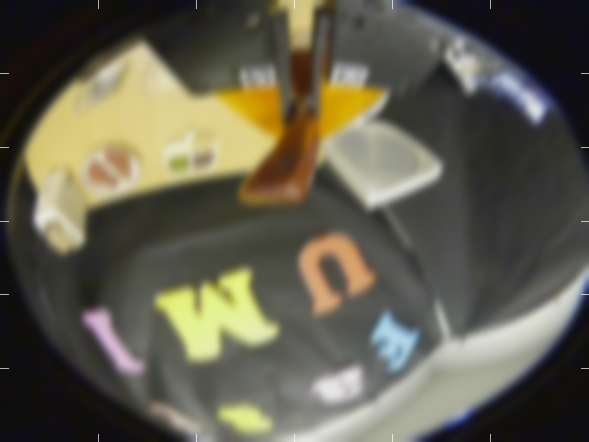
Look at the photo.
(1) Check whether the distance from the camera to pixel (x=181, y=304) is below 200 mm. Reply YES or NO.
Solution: NO
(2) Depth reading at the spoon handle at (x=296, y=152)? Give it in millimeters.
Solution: I'd estimate 85 mm.
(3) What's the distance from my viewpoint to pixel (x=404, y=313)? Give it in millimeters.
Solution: It's roughly 685 mm from the lens.
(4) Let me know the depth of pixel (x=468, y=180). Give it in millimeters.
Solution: Depth: 715 mm.
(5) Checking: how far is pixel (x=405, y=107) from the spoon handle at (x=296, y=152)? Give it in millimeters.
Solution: They're about 1231 mm apart.
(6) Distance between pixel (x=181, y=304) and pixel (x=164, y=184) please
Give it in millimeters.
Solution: Around 463 mm.
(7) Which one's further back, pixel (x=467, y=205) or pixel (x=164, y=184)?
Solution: Probably pixel (x=467, y=205).
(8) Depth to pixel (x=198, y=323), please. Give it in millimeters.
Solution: Estimated at 518 mm.
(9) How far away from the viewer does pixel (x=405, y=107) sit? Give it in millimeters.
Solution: Roughly 837 mm from the viewpoint.
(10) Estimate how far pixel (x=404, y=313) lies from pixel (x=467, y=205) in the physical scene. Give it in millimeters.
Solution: They're about 683 mm apart.
